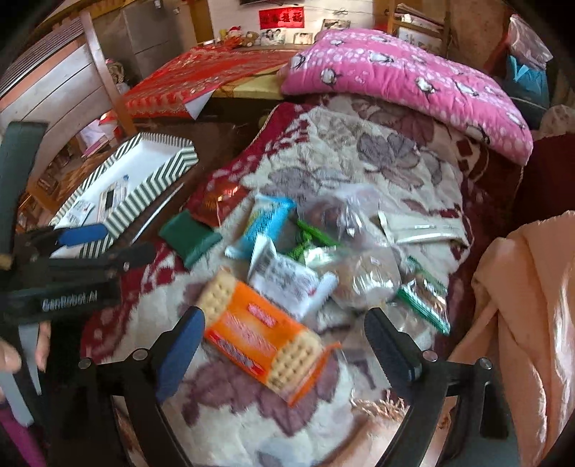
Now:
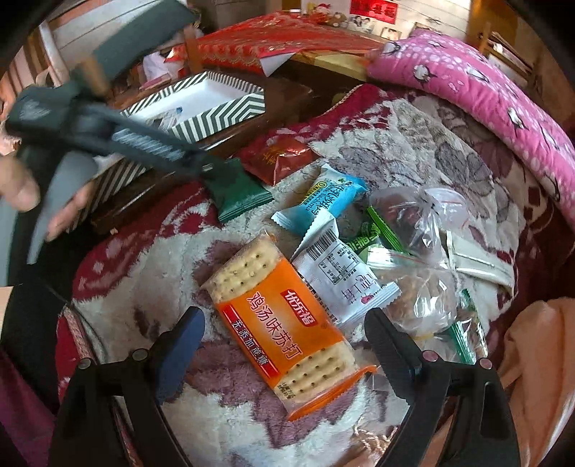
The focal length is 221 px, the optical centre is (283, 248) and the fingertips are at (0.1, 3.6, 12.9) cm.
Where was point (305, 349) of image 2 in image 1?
[277, 345]
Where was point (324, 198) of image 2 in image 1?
[260, 224]
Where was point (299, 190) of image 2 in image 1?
[242, 222]
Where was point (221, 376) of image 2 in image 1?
[225, 388]
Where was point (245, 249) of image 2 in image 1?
[210, 284]
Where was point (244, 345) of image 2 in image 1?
[232, 357]
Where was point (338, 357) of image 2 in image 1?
[304, 344]
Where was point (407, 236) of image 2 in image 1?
[335, 232]
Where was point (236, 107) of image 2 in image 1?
[173, 165]
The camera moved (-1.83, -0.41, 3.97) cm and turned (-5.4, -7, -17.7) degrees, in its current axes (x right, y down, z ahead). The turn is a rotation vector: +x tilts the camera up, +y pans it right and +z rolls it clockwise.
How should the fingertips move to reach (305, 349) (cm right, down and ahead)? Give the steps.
Same point in image 1: (277, 345)
Lens distortion: small
With the camera's turn undone = (277, 345) rotated by (5.4, 7, 17.7) degrees = (278, 319)
Shift in y = 319 - 349 = -30 px
Pixels from centre = 319 - 248 = 71 px
Depth = (focal length * move down - pixels from centre * move ahead) / shift = (221 * (-0.41) - 71 * 3.97) / (-30) = (-90.61 - 281.87) / (-30) = -372.48 / (-30) = 12.4 cm
Right of the camera: about 1.3 cm
Down from the camera: about 6.2 cm
From the fingertips = (right, down, depth) - fingertips = (1.3, 6.2, 12.4) - (0.1, 3.6, 12.9) = (1.2, 2.6, -0.5) cm
Would closing now pinch that exact spot? no
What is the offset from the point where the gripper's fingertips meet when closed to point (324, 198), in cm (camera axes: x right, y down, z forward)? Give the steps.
Same point in image 1: (260, 224)
Lens distortion: small
With the camera's turn undone = (260, 224) rotated by (5.4, 7, 17.7) degrees = (298, 201)
Shift in x = 298 - 324 = -26 px
Pixels from centre = 298 - 283 = 15 px
Depth = (focal length * move right - pixels from centre * move ahead) / shift = (221 * (-1.83) - 15 * 3.97) / (-26) = (-404.43 - 59.55) / (-26) = -463.98 / (-26) = 17.8 cm
Right of the camera = (x - centre x) * depth / focal length = (324 - 283) * 17.8 / 221 = 3.3 cm
Down from the camera = (y - centre y) * depth / focal length = (198 - 248) * 17.8 / 221 = -4.0 cm
From the fingertips = (right, down, depth) - fingertips = (3.3, -4.0, 17.8) - (0.1, 3.6, 12.9) = (3.2, -7.6, 4.9) cm
Would closing now pinch that exact spot? no
